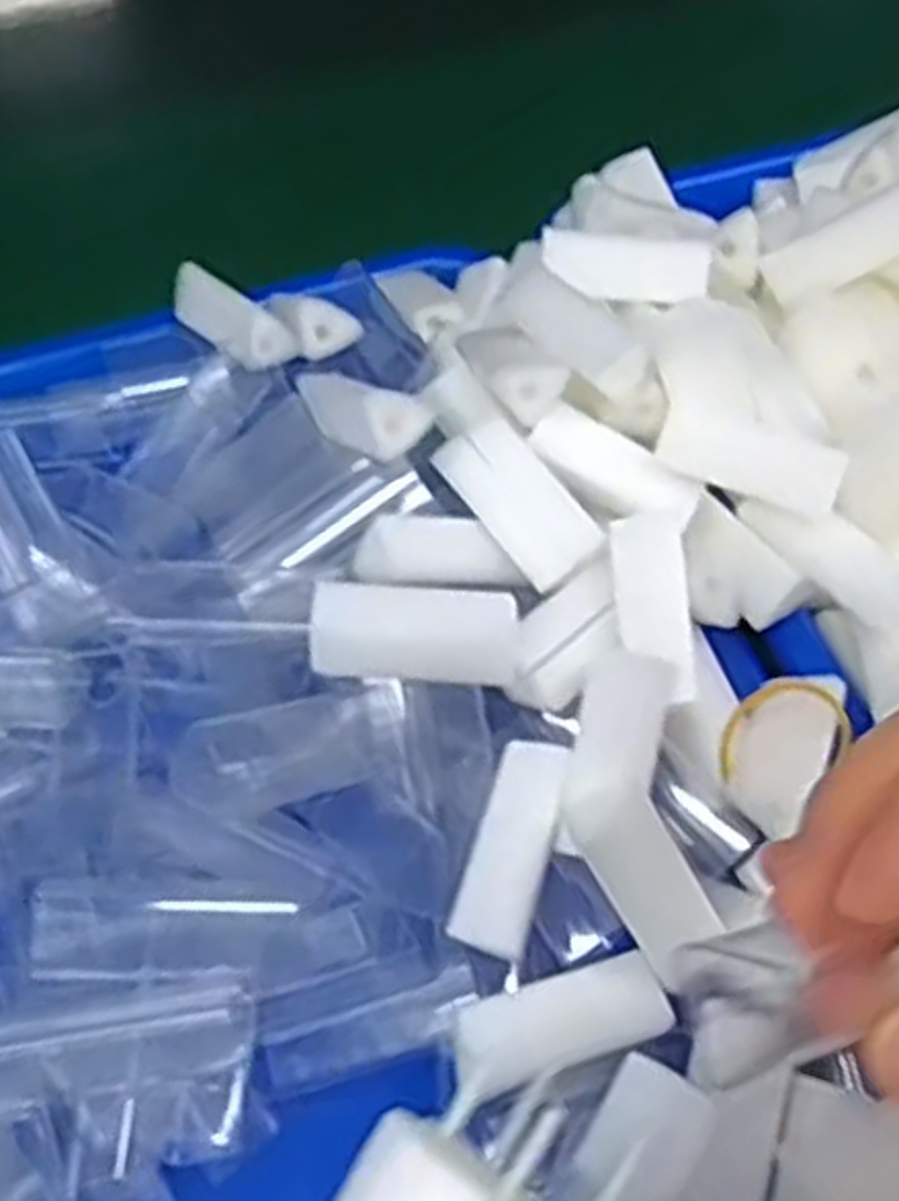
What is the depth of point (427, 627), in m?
0.287
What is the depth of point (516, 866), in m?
0.283
